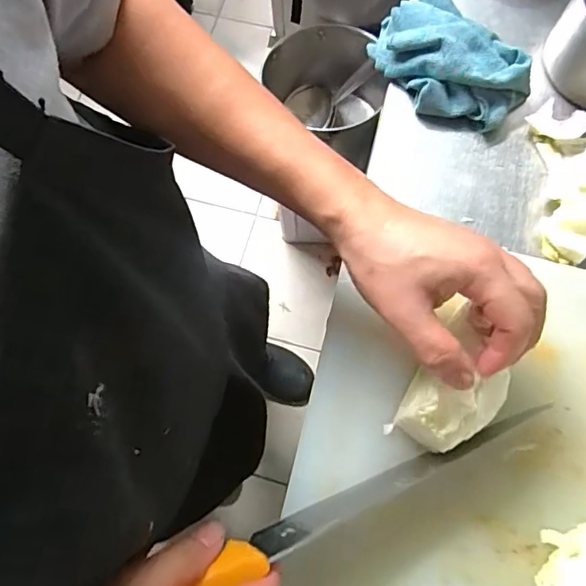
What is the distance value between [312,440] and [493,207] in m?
0.259

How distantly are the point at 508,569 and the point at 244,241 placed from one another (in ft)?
3.720

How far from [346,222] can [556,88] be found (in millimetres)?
324

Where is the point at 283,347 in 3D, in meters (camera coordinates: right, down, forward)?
(-0.021, 0.126, 1.312)

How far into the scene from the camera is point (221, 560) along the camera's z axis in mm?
333

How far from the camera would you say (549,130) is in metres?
0.476

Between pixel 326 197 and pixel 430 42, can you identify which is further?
pixel 430 42

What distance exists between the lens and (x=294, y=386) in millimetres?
1238

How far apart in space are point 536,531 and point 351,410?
0.149 m

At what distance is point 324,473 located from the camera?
0.396 meters

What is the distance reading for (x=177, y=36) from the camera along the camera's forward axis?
0.318 meters

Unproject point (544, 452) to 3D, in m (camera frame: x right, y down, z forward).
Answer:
(0.183, 0.113, 0.389)

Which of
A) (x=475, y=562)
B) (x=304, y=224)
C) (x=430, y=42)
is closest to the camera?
(x=475, y=562)

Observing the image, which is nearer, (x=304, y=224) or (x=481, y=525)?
(x=481, y=525)

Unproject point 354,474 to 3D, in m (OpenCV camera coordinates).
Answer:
(0.044, 0.127, 0.389)

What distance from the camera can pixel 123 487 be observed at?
25.9 cm

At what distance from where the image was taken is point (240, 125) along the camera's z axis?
325 mm

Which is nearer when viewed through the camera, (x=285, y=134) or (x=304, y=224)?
(x=285, y=134)

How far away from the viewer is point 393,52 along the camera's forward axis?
483 millimetres

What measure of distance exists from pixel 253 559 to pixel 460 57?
1.403 feet

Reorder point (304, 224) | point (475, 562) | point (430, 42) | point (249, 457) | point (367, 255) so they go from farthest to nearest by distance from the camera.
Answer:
1. point (304, 224)
2. point (249, 457)
3. point (430, 42)
4. point (475, 562)
5. point (367, 255)

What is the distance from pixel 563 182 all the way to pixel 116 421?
424 millimetres

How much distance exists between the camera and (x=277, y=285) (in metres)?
1.387
